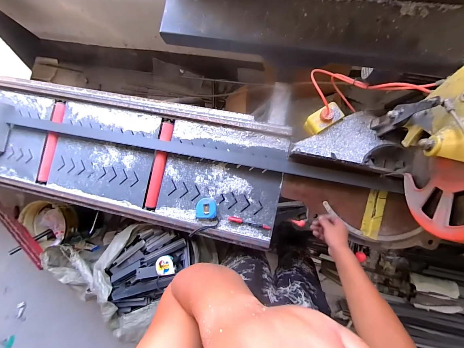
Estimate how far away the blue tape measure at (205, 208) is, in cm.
75.4
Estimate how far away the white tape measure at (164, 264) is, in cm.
83.8
